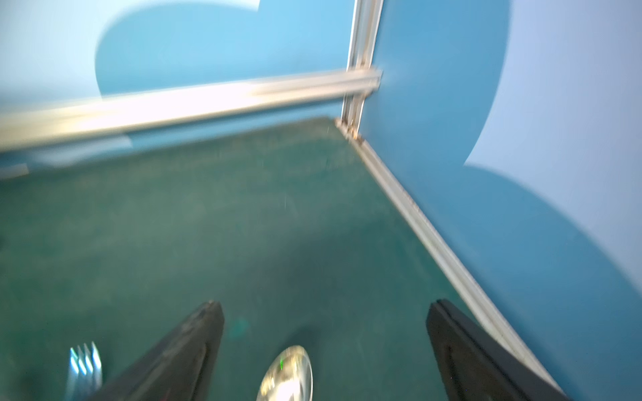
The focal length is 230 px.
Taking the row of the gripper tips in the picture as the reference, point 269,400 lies below it.
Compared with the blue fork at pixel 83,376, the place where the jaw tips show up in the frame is higher.
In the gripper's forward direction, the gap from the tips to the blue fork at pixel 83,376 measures 4.6 cm.
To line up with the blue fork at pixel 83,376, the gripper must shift left.
